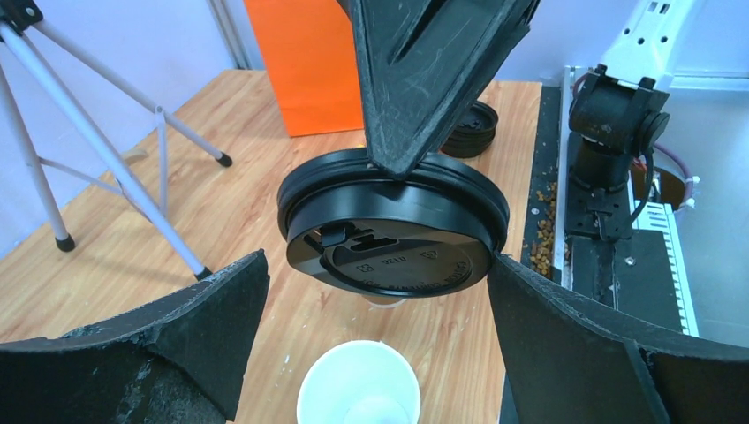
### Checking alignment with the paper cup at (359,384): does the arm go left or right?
Left

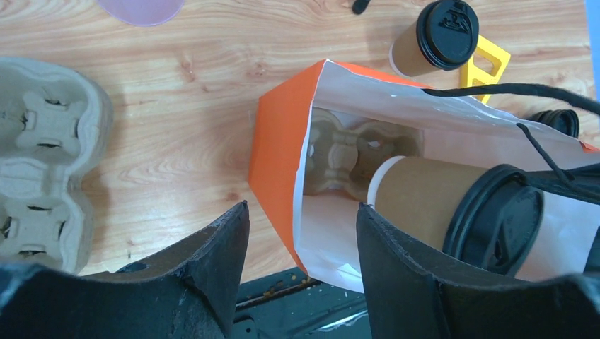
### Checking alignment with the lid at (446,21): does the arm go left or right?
Right

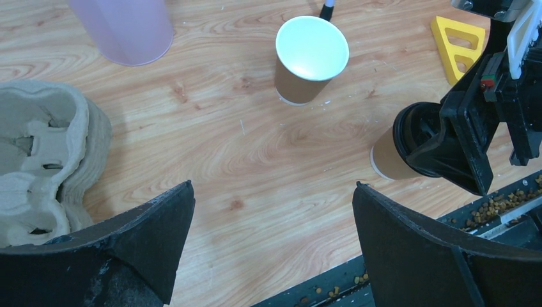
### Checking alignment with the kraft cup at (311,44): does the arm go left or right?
Right

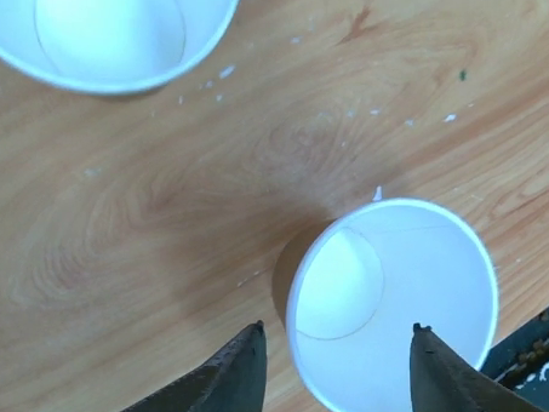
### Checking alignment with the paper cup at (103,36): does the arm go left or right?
Left

